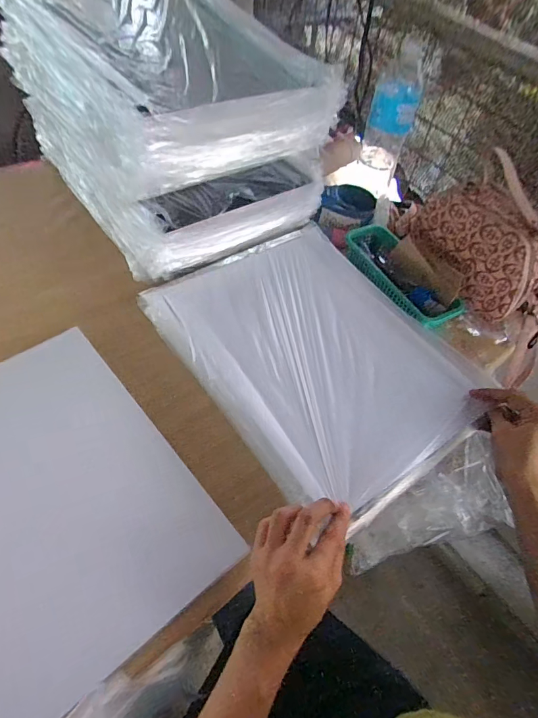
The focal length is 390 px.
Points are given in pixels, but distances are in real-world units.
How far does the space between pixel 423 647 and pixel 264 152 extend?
3.532 feet

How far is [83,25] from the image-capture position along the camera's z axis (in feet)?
1.784

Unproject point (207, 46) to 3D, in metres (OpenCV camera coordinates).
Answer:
(-0.079, -0.407, 0.552)

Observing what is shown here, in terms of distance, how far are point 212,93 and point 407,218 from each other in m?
0.409

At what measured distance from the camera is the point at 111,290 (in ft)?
2.273

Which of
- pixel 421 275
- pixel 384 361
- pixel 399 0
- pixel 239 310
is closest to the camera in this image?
pixel 384 361

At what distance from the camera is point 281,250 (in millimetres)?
620

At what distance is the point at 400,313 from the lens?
53.7 centimetres

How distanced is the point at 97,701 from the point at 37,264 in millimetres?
694

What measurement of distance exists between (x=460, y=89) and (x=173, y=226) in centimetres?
54.2

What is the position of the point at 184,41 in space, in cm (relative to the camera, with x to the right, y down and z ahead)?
(-10.9, -41.2, 55.3)

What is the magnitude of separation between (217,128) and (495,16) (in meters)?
0.472

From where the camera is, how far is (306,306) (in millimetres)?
549

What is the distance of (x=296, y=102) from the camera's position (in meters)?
0.511

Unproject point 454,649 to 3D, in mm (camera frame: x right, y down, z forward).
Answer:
(418, 658, 811)

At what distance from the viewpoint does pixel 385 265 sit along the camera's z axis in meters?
0.660

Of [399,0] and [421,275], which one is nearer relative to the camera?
[421,275]

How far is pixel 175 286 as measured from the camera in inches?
22.19

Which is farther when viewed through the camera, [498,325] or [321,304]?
[498,325]

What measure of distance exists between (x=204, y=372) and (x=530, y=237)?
1.636 ft

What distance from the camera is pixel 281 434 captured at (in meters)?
0.422

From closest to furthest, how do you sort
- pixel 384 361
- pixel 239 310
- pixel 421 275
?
1. pixel 384 361
2. pixel 239 310
3. pixel 421 275
